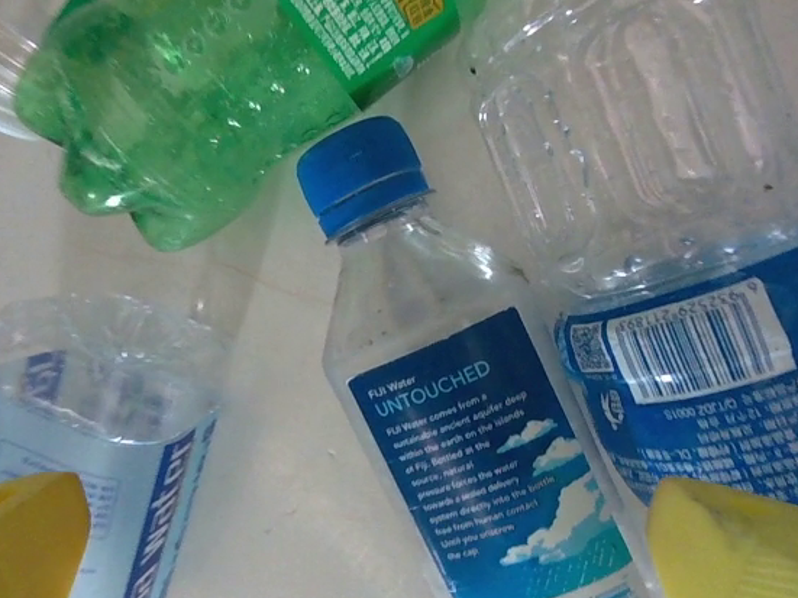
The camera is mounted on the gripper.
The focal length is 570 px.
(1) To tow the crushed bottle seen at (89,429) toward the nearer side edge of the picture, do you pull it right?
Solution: No
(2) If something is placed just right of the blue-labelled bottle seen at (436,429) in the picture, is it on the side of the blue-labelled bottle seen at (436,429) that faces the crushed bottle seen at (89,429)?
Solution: No
